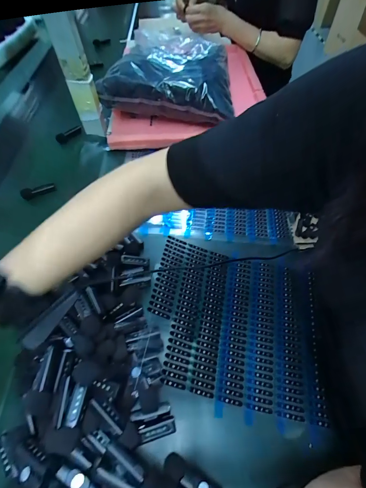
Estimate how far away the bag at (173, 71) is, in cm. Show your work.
Edge pixels: (95, 82), (231, 100)
Physical size parallel to the image plane ≈ 30.2 cm
Size in pixels = √((231 − 95)² + (100 − 82)²) = 137 px
Focal length ≈ 260 px
Depth = focal length × physical size / size in pixels = 260 × 30.2 / 137 = 57.3 cm
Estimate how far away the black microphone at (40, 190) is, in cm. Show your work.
Edge pixels: (20, 195), (56, 188)
Physical size parallel to the image plane ≈ 7.2 cm
Size in pixels = √((56 − 20)² + (195 − 188)²) = 37 px
Depth = focal length × physical size / size in pixels = 260 × 7.2 / 37 = 50.6 cm
